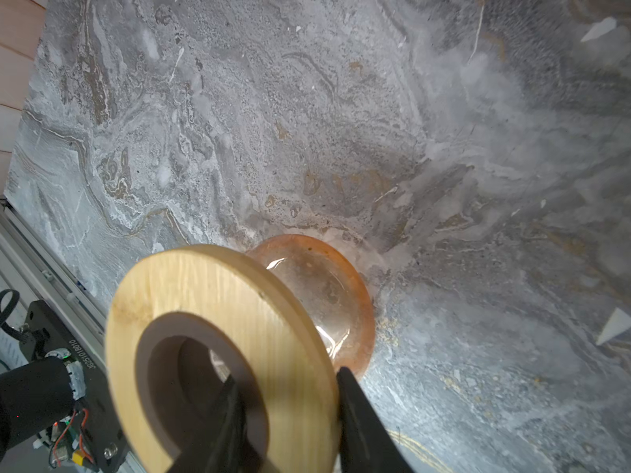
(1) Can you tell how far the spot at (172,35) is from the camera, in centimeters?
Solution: 21.7
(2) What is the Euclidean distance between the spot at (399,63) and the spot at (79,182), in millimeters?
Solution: 324
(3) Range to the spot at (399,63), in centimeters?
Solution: 16.5
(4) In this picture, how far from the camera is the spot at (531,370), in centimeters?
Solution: 15.2
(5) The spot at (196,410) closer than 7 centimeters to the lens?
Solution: no
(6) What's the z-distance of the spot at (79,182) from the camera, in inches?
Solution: 10.3
